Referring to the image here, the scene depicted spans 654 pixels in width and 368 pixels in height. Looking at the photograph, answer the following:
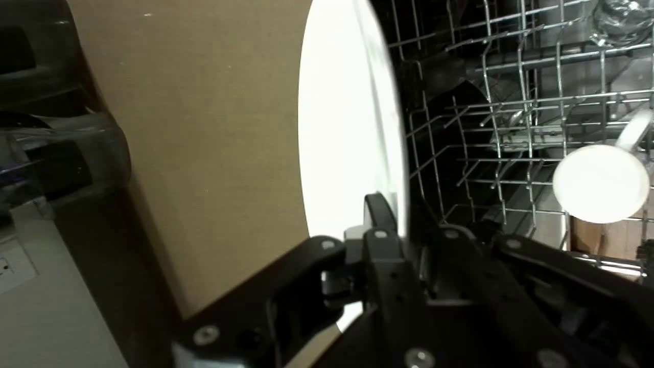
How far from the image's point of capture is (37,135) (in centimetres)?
50.1

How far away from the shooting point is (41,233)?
63.9 cm

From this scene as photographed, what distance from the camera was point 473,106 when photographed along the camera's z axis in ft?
1.730

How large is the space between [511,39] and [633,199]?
0.241 m

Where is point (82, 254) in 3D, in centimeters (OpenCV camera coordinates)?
(-44.8, 12.7, 68.0)

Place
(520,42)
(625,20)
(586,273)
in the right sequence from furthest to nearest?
(520,42) > (625,20) > (586,273)

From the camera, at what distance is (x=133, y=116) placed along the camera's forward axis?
525mm

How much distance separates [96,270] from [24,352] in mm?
169

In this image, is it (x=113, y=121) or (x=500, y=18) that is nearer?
(x=500, y=18)

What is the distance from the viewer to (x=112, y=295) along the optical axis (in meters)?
0.722

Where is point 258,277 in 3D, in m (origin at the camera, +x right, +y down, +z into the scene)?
(-0.020, 0.026, 0.104)

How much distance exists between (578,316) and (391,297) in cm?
5.9

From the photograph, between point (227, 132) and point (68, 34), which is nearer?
point (227, 132)

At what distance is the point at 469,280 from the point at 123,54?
514 mm

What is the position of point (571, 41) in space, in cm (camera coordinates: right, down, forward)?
(28.4, -16.7, 43.9)

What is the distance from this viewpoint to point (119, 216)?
2.294ft

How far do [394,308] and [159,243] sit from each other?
640mm

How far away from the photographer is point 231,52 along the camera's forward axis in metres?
0.345

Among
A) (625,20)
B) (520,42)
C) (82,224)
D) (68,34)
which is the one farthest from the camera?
(82,224)

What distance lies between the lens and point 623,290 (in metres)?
0.099

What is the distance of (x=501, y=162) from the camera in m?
0.556

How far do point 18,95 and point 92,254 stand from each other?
0.971 ft
